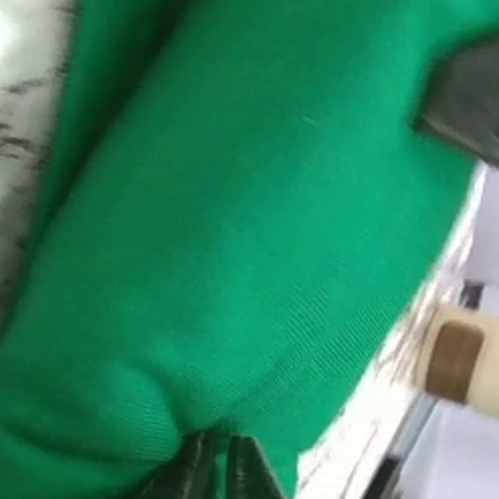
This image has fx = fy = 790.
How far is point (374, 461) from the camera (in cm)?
51.2
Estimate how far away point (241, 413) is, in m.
0.14
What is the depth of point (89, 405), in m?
0.12
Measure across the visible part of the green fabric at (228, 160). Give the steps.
Actual size ≈ 7.5 cm
Edge pixels: (73, 55), (415, 286)
Size in pixels = √((415 - 73)² + (286 - 55)²) = 413 px
